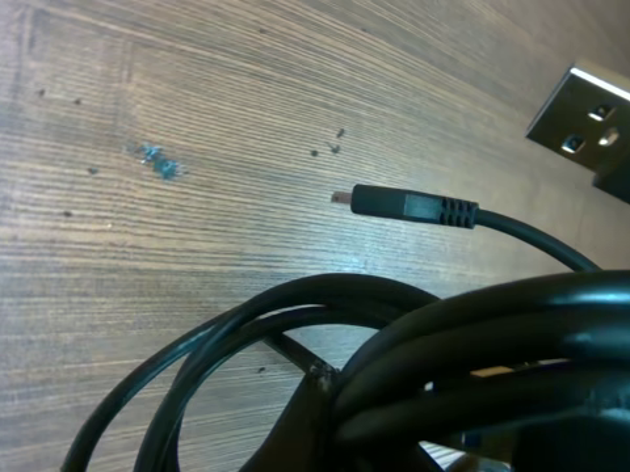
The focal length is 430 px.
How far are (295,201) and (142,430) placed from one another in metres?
0.14

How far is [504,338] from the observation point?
2.43 inches

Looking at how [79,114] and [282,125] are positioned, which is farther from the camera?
[282,125]

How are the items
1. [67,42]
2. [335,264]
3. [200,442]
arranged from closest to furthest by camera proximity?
1. [67,42]
2. [200,442]
3. [335,264]

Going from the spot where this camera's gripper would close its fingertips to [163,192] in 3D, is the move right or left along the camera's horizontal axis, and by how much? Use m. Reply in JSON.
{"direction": "left", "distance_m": 0.078}

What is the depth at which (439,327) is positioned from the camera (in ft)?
0.22

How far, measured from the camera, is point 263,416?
25.3 centimetres

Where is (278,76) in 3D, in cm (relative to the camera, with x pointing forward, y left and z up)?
(23.5, 1.9, 8.7)

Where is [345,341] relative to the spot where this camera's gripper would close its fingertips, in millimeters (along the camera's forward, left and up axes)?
(184, -15, -35)

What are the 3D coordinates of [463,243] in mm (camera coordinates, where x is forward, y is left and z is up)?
(333, -119, -6)

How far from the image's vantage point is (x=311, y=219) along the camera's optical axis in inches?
10.07

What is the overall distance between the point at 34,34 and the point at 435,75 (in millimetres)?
233

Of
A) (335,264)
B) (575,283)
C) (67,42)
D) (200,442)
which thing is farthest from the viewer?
(335,264)

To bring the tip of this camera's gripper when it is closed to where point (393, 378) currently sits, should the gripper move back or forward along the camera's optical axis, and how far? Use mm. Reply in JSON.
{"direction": "back", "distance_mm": 27}

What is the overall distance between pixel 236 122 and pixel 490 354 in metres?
0.19

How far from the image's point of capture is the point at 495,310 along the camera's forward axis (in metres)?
0.06

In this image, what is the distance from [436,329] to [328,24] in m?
0.23

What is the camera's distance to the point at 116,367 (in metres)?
0.21

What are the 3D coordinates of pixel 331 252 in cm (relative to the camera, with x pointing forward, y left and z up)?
(26.6, -1.1, -1.0)

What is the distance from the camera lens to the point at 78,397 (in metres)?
0.20

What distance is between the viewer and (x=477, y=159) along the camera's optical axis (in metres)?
0.33

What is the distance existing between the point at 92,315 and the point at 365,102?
0.628ft

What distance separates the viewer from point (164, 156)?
0.686ft

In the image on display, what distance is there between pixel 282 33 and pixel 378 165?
0.323 ft

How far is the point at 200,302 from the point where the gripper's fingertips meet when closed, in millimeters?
146

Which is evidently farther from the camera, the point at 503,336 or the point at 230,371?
the point at 230,371
